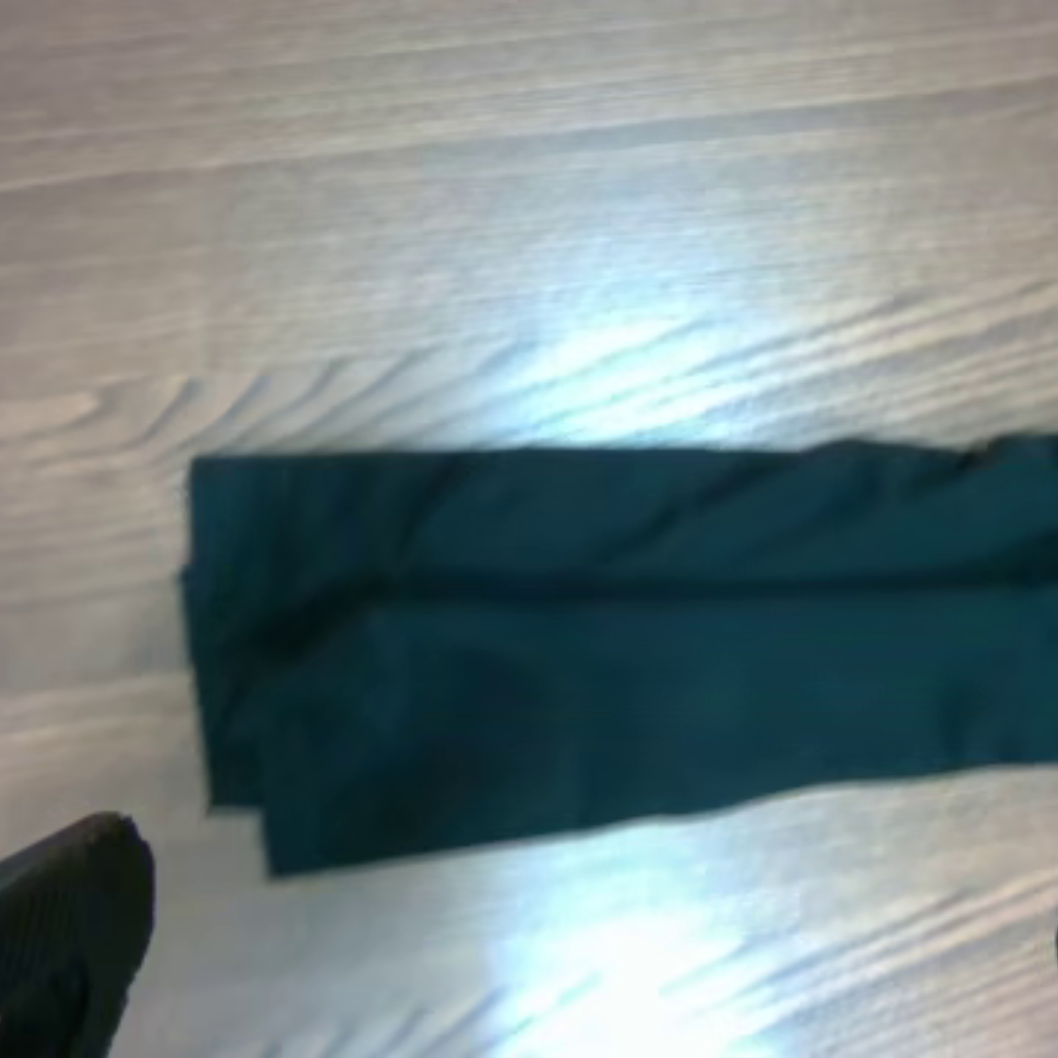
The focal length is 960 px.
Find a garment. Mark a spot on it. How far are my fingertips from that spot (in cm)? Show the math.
Where the fingertips would meet: at (605, 868), depth ≈ 9.5 cm
Garment: at (530, 642), depth ≈ 39.4 cm
Forward = object depth − fingertip depth = 39.4 − 9.5 = 29.9 cm
Right of the fingertips ≈ -3.4 cm
Down from the fingertips ≈ 1.2 cm
Total distance = √(forward² + right² + down²) = √(29.9² + (-3.4)² + 1.2²) = 30.1 cm
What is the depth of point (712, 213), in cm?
44.0
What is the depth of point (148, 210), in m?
0.40
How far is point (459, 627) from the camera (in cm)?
38.5
